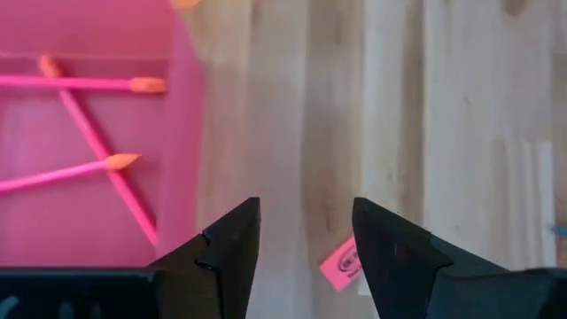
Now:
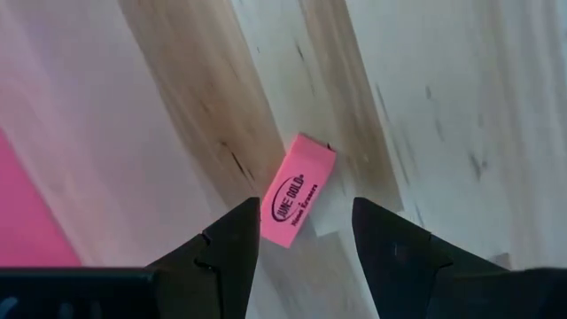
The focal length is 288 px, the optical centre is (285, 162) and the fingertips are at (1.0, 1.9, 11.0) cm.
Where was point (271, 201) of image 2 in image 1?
[340, 256]
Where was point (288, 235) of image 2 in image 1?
[343, 282]
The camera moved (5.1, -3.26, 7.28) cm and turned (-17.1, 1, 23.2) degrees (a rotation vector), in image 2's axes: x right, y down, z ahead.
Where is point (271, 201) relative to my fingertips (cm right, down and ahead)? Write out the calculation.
In image 1: (340, 256)
Lens distortion: small
Without the rotation = (340, 256) rotated by (17.1, -1, -23.2) degrees = (347, 142)
Parallax in x = 347 - 271 = 76 px
Pixels from centre = 347 - 285 = 62 px
Depth = (focal length * move right - pixels from centre * move ahead) / parallax = (288 * 5.1 - 62 * 7.28) / 76 = (1468.8 - 451.36) / 76 = 1017.44 / 76 = 13.4 cm
Right of the camera = (x - centre x) * depth / focal length = (271 - 285) * 13.4 / 288 = -0.7 cm
Down from the camera = (y - centre y) * depth / focal length = (201 - 162) * 13.4 / 288 = 1.8 cm
From the fingertips = (right, down, depth) - fingertips = (-0.7, 1.8, 13.4) - (1.0, 1.9, 11.0) = (-1.7, -0.1, 2.4) cm
Between the fingers? no
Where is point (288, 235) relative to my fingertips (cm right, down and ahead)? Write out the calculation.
In image 1: (343, 282)
Lens distortion: small
Without the rotation = (343, 282) rotated by (17.1, -1, -23.2) degrees = (358, 163)
Parallax in y = 163 - 235 = -72 px
Pixels from centre = 163 - 162 = 1 px
Depth = (focal length * move down - pixels from centre * move ahead) / parallax = (288 * (-3.26) - 1 * 7.28) / (-72) = (-938.88 - 7.28) / (-72) = -946.16 / (-72) = 13.1 cm
Right of the camera = (x - centre x) * depth / focal length = (288 - 285) * 13.1 / 288 = 0.1 cm
Down from the camera = (y - centre y) * depth / focal length = (235 - 162) * 13.1 / 288 = 3.3 cm
From the fingertips = (right, down, depth) - fingertips = (0.1, 3.3, 13.1) - (1.0, 1.9, 11.0) = (-0.9, 1.4, 2.1) cm
Between the fingers? no
